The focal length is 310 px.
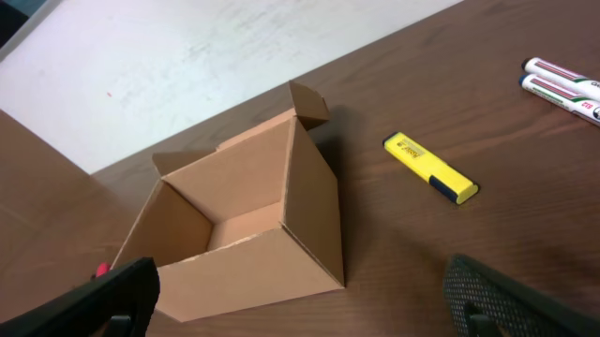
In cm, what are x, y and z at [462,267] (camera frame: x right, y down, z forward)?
(4.6, 2.8, 8.4)

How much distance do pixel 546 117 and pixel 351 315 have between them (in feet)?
0.80

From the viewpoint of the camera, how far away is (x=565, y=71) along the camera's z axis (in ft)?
0.90

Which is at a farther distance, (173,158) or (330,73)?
(330,73)

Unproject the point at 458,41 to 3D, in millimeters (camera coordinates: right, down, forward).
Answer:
(226, -176, 422)

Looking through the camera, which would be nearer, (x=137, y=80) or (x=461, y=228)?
(x=461, y=228)

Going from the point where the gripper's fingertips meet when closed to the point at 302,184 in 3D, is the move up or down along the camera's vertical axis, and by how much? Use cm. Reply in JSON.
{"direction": "up", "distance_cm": 2.0}

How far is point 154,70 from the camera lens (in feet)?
2.20

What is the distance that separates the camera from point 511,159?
259 millimetres

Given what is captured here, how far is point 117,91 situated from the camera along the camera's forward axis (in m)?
0.72

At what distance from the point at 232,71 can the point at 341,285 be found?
1.721 ft

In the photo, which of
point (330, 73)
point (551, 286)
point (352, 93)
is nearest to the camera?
point (551, 286)

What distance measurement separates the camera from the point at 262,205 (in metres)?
0.39

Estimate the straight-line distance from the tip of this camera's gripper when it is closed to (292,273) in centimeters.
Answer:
14.8

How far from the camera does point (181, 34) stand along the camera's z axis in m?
0.60

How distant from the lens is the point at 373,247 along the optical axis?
270 millimetres

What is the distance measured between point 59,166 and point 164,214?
2.646ft

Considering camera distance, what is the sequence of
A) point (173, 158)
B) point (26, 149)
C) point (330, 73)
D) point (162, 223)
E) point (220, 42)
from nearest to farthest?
point (162, 223), point (173, 158), point (330, 73), point (220, 42), point (26, 149)

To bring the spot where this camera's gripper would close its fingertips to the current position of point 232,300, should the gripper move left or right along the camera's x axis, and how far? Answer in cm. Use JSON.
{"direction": "left", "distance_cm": 5.8}

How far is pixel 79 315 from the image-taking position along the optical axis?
0.210ft

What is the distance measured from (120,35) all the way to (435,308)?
72.0 centimetres

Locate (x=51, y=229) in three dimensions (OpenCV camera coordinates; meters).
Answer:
(-0.643, 0.164, 0.787)

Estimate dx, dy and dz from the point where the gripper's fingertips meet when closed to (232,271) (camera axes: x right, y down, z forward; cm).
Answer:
(-5.0, 4.5, 13.9)

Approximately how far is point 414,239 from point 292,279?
0.11 m

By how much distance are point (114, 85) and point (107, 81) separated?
1.7cm

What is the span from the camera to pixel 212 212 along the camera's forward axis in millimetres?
404

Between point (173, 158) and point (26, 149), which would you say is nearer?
point (173, 158)
